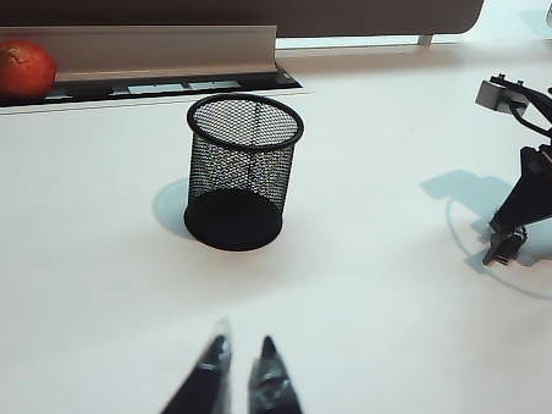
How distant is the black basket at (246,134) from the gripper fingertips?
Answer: Approximately 38.0cm
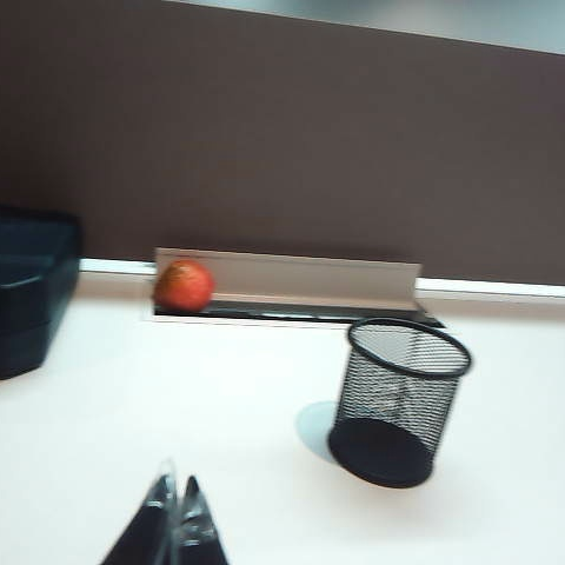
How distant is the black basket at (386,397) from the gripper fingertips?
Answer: Approximately 31.0cm
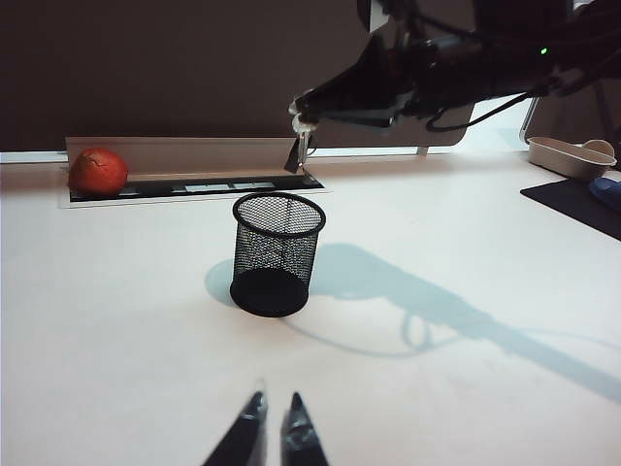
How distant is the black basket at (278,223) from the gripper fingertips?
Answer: Approximately 37.9cm
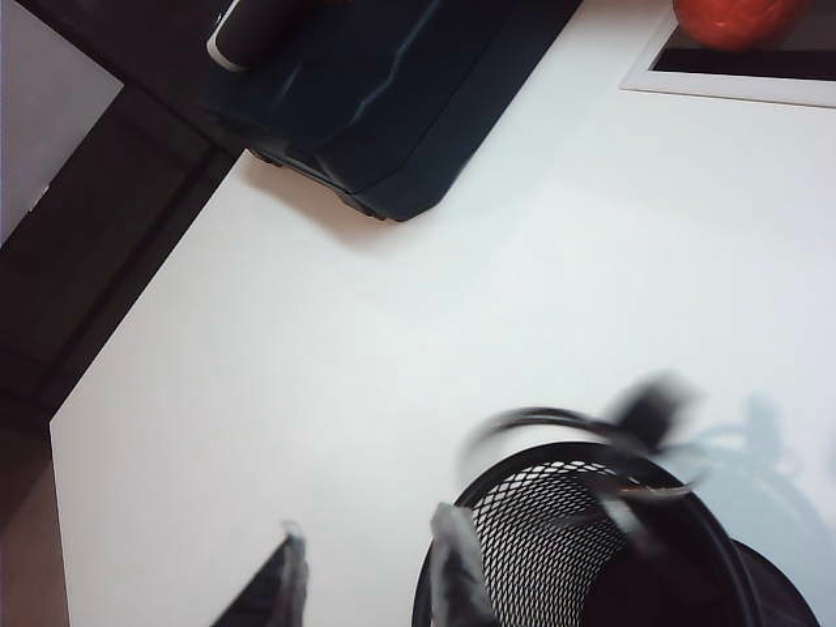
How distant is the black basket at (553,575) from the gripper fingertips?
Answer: Approximately 14.1cm
